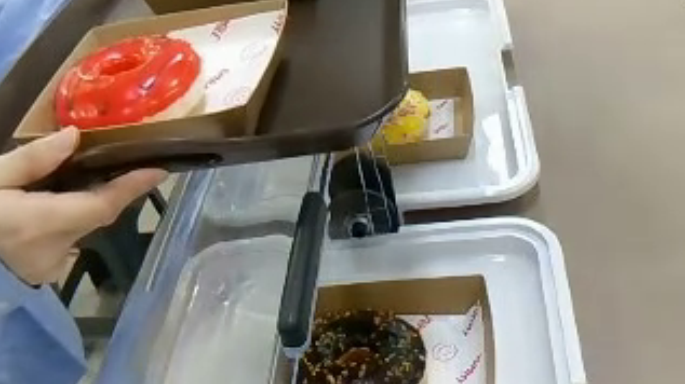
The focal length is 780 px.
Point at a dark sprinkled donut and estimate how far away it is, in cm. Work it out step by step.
Location: (364, 359)
Edges: (301, 362), (424, 362)
Span in the image = 424 - 301 = 123 px
Actual span ≈ 8.3 cm
Depth = focal length · actual span / span in the image = 780 · 8.3 / 123 = 52.6 cm
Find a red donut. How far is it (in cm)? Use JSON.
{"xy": [113, 100], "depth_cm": 41.9}
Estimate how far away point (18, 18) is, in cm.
56.8
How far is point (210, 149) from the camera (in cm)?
40.6
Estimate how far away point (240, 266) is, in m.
0.62
